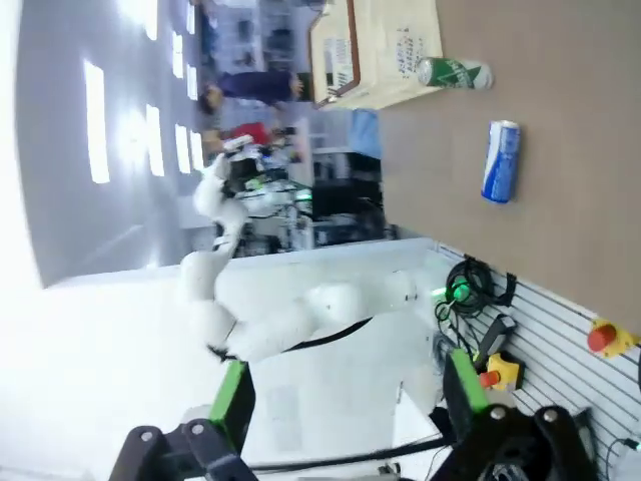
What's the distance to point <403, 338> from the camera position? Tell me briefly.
Depth: 2.17 meters.
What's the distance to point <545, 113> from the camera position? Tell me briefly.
Depth: 0.46 meters.
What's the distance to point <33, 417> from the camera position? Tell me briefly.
Depth: 1.75 meters.
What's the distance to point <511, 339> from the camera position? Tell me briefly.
Depth: 0.76 meters.
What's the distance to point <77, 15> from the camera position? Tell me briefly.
Depth: 1.94 meters.
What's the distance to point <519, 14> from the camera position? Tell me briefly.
Depth: 0.44 meters.
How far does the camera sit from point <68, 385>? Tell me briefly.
Around 1.75 meters.
